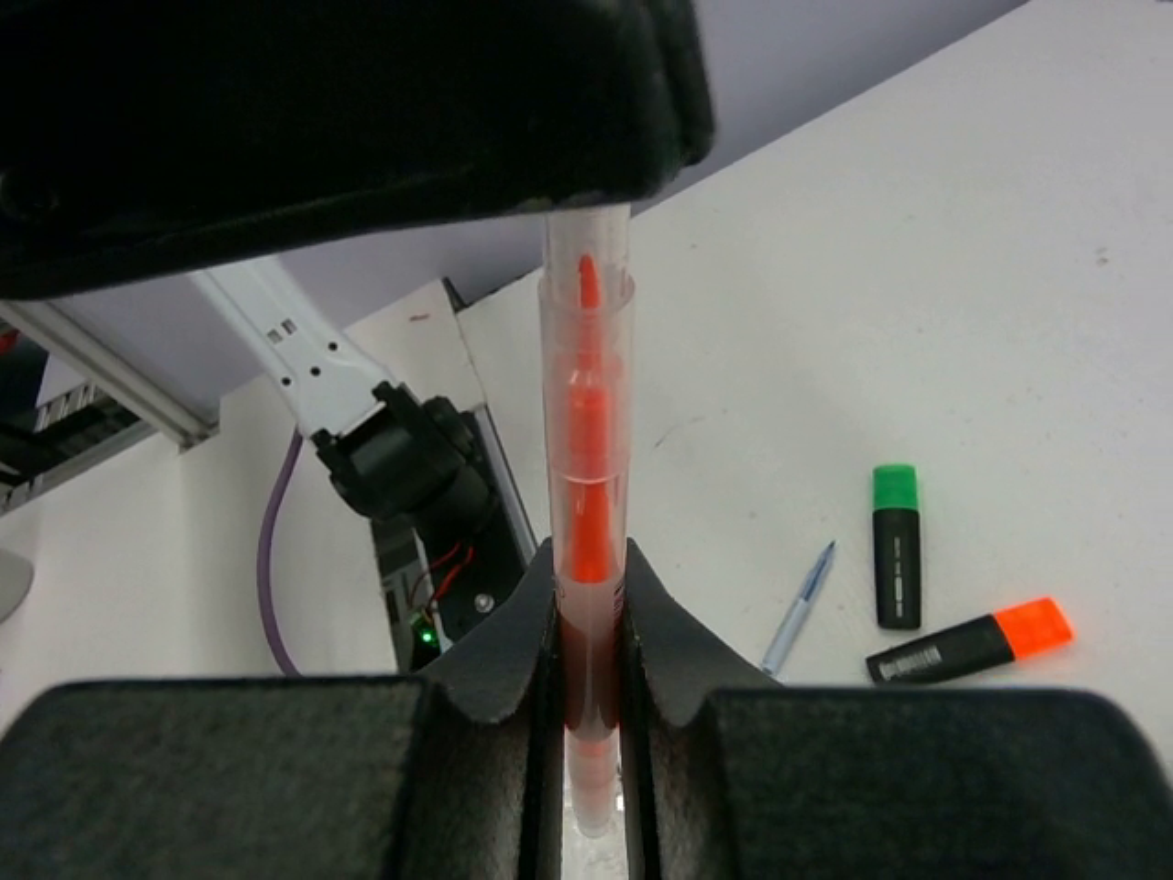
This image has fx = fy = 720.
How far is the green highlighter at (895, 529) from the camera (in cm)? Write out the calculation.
Actual size ≈ 10.5 cm
Edge pixels: (893, 464), (900, 629)
Size in the image = sqrt((900 - 893)^2 + (629 - 464)^2) = 165 px
Depth = focal length * actual size / size in the image = 720 * 10.5 / 165 = 45.8 cm
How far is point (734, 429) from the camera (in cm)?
53.3
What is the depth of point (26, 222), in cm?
7.5
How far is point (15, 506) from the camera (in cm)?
77.9
